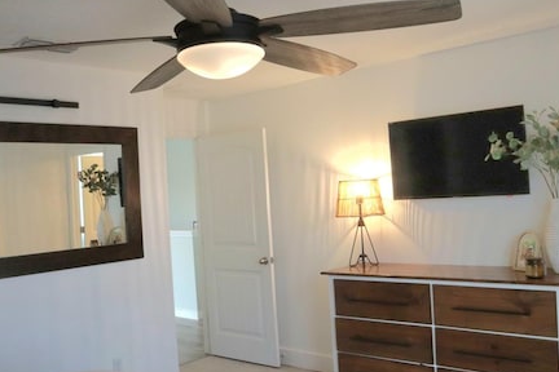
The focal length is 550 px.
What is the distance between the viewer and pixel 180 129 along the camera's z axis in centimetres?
489

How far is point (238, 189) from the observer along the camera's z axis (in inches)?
185

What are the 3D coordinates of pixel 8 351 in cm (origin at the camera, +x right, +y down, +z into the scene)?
(-158, 97, 321)

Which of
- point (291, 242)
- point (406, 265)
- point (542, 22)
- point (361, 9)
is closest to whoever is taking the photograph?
point (361, 9)

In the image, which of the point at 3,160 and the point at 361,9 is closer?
the point at 361,9

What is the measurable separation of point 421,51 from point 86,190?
2.44 m

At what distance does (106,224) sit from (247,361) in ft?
5.95

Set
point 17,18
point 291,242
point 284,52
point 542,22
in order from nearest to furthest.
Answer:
point 284,52 → point 17,18 → point 542,22 → point 291,242

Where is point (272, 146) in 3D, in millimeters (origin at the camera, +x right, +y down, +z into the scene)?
(-61, -341, 4712)

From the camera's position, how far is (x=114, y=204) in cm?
379

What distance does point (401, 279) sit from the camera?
337 centimetres

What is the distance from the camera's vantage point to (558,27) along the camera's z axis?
3.23 m

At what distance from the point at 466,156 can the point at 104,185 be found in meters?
2.43

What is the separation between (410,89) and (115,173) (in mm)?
2153

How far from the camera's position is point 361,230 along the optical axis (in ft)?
13.5

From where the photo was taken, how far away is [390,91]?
395cm

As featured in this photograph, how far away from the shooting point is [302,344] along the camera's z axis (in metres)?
4.53

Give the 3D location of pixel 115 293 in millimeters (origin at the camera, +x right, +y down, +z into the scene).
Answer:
(-1121, 740, 3768)

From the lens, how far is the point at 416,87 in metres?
3.82

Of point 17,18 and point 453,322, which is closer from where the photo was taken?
point 17,18

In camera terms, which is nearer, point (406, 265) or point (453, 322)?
point (453, 322)

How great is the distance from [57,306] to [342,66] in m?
2.35

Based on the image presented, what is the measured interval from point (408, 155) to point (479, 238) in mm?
734
